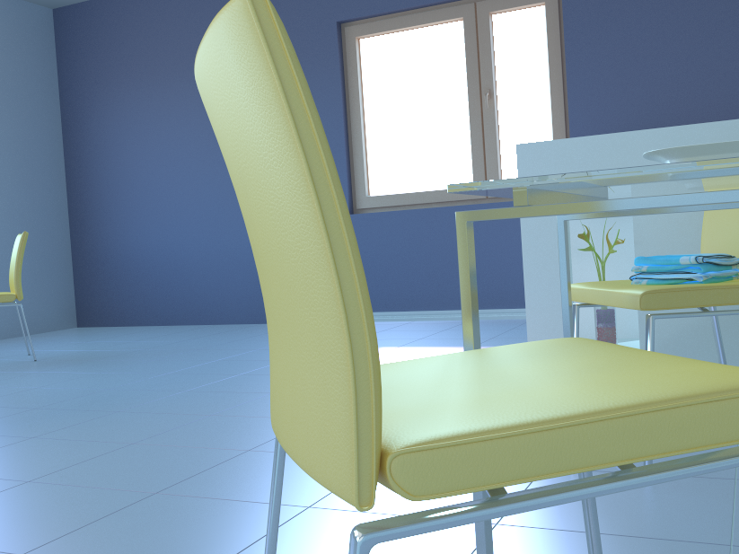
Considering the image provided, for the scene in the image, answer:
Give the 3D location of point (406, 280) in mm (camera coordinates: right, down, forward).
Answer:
(237, 23, 5103)

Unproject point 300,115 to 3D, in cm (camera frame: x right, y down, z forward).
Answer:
(-5, -11, 55)

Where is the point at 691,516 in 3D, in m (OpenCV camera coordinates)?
(0.57, 0.42, 1.39)

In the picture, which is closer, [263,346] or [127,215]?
[263,346]

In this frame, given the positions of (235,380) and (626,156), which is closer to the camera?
(626,156)

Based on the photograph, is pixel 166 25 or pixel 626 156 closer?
pixel 626 156

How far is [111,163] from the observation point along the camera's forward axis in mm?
6113

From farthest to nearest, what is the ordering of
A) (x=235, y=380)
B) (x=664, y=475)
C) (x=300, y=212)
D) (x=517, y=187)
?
(x=235, y=380) > (x=517, y=187) > (x=664, y=475) > (x=300, y=212)

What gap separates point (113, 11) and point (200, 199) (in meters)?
1.62

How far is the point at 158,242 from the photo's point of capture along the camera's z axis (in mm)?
5965

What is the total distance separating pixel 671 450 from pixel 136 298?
5825mm

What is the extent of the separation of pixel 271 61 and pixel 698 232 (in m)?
2.02

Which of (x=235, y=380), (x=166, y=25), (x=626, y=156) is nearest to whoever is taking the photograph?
(x=626, y=156)

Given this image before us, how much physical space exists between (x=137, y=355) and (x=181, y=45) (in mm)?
2543

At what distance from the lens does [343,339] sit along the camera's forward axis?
1.85 feet

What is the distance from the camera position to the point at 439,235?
4982mm

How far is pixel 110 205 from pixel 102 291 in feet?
2.21

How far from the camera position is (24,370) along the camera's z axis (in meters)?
4.00

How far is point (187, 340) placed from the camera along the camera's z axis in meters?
4.85

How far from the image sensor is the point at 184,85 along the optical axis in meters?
5.77

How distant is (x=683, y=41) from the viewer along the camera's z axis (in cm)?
428

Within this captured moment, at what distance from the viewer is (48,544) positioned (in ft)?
4.92

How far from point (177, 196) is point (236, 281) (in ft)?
2.61
